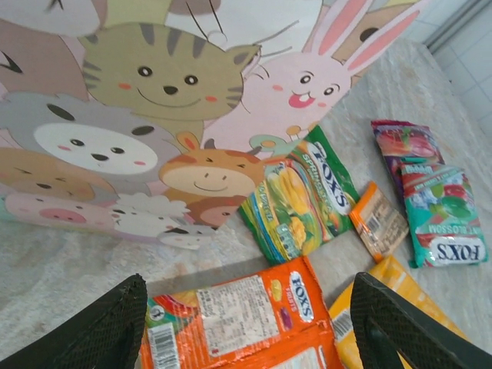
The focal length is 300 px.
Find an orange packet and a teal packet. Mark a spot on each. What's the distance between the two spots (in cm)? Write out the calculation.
Orange packet: pixel (381, 227), depth ≈ 36.1 cm
Teal packet: pixel (447, 234), depth ≈ 38.4 cm
Gap in the image plane ≈ 9.6 cm
Depth gap = 38.4 - 36.1 = 2.3 cm
Total distance = √(gap in the image plane² + depth gap²) = √(9.6² + 2.3²) = 9.9 cm
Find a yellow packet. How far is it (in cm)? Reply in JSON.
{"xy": [388, 272], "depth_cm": 32.9}
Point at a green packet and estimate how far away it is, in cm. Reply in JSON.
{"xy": [297, 209], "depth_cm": 30.3}
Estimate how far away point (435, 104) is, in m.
0.611
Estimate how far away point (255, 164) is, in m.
0.148
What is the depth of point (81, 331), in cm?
6.1
